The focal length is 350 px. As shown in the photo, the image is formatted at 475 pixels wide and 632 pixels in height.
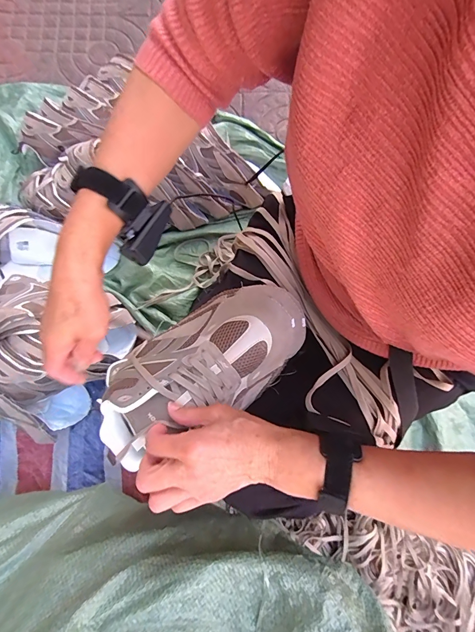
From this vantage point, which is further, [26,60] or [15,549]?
[26,60]

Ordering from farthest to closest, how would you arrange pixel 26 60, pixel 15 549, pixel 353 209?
pixel 26 60, pixel 15 549, pixel 353 209

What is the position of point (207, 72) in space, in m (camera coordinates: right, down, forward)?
(-0.026, -0.210, 0.300)

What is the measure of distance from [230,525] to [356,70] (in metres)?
0.527

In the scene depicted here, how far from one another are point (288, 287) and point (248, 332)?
0.083 meters

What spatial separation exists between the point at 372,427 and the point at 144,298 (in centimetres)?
53.7

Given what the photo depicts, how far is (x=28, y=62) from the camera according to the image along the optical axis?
2.976 ft

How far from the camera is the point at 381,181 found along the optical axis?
0.713 feet

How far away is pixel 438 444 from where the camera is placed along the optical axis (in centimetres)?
75.8

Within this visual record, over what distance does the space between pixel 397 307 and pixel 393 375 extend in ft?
0.573

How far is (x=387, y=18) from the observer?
17.5 cm

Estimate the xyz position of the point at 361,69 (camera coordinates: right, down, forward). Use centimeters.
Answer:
(6.9, -13.7, 19.5)

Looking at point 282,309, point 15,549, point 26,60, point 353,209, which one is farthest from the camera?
point 26,60

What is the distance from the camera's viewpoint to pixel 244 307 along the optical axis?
39.3cm

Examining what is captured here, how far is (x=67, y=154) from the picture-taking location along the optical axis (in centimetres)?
72.0

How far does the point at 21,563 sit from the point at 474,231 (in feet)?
2.071

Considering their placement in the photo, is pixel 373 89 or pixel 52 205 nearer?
pixel 373 89

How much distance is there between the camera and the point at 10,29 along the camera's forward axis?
929 mm

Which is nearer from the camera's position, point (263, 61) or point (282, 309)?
point (263, 61)

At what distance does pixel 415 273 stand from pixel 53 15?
4.054 feet

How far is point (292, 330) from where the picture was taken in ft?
1.308

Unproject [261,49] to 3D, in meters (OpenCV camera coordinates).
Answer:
(0.017, -0.196, 0.257)

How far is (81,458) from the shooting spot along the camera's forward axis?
745 millimetres
